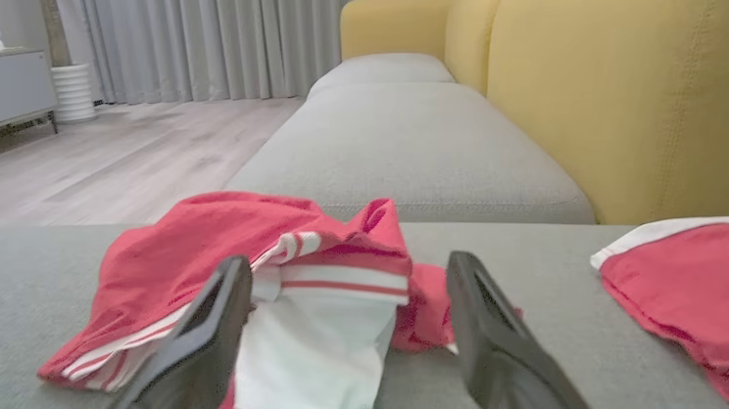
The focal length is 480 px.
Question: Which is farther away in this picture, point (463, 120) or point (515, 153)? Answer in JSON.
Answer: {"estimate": "point (463, 120)"}

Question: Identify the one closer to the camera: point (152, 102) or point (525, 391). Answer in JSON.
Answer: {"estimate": "point (525, 391)"}

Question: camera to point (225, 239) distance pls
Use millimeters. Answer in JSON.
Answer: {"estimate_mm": 292}

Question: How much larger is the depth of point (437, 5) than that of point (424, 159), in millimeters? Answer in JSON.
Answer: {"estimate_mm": 1958}

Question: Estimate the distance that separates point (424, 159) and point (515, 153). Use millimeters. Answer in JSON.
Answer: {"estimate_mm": 164}

